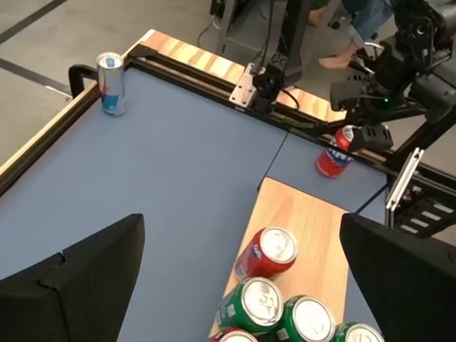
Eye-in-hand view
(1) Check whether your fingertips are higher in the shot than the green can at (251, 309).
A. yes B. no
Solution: A
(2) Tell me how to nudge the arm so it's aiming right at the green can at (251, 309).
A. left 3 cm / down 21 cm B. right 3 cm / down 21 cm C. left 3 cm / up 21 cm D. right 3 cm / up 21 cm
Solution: B
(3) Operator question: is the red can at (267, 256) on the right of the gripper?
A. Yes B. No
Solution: A
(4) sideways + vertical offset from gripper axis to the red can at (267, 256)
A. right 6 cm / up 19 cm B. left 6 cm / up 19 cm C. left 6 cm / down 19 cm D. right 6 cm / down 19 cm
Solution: D
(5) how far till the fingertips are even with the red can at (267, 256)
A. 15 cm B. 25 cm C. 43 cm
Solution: B
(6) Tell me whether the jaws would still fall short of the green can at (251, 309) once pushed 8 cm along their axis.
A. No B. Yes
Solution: B
